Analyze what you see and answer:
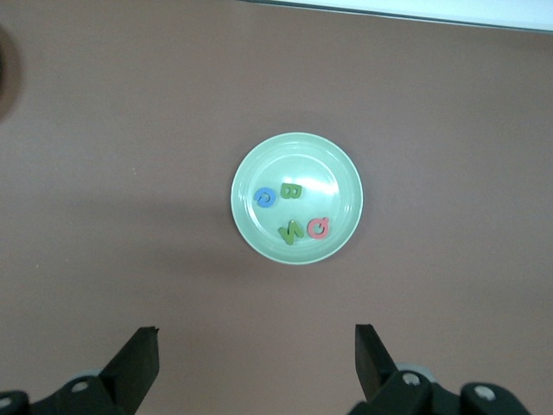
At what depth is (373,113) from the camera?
0.517 meters

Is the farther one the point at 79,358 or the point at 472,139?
the point at 79,358

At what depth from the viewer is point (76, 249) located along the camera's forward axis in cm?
54.2

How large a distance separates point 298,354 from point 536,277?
1.295ft

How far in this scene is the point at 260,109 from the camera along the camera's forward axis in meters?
0.522

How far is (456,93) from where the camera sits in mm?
512

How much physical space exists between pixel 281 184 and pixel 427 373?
38.3cm

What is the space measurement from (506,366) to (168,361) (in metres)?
0.545

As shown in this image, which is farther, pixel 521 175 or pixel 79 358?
pixel 79 358

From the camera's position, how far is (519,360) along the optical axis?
527 millimetres

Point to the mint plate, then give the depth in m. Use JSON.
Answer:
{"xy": [259, 233], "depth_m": 0.521}

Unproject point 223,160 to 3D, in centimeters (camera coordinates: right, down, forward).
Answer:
(-8.7, -7.6, 52.8)

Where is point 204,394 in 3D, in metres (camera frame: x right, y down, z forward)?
(-0.122, 0.306, 0.547)

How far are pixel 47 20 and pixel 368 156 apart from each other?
0.552 metres

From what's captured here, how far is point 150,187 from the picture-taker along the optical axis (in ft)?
1.750

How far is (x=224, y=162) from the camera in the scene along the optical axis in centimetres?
52.8

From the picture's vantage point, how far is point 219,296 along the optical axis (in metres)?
0.538
